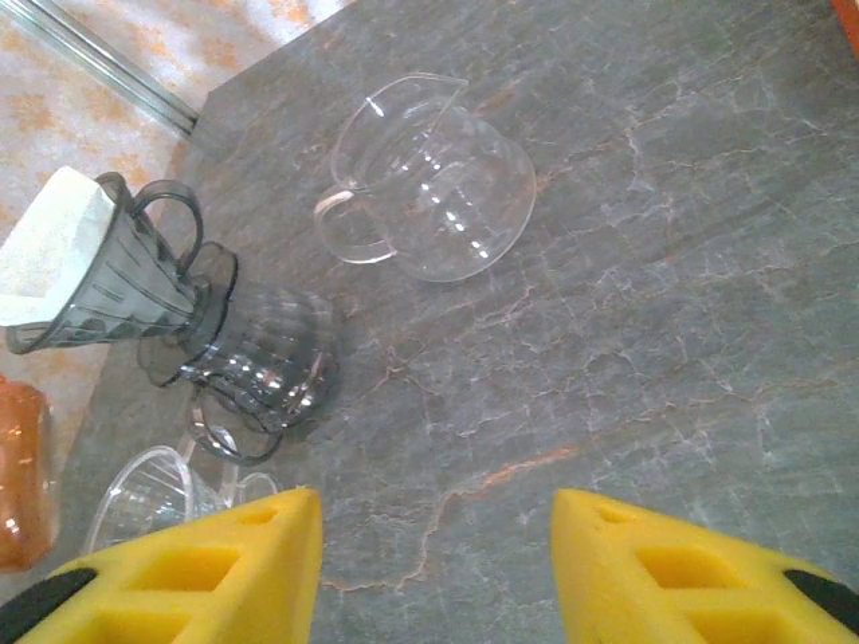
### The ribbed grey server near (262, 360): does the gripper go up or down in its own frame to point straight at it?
down

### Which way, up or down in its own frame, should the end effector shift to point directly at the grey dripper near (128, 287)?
down

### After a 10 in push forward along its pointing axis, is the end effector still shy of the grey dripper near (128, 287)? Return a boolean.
false

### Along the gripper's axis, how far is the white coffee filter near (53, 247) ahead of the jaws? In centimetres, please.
roughly 17.1 cm

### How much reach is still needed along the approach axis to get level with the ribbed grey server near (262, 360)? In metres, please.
roughly 0.214 m

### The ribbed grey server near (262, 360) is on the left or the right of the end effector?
left

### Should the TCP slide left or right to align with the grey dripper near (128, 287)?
left

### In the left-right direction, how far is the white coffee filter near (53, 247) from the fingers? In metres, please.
left by 0.184 m

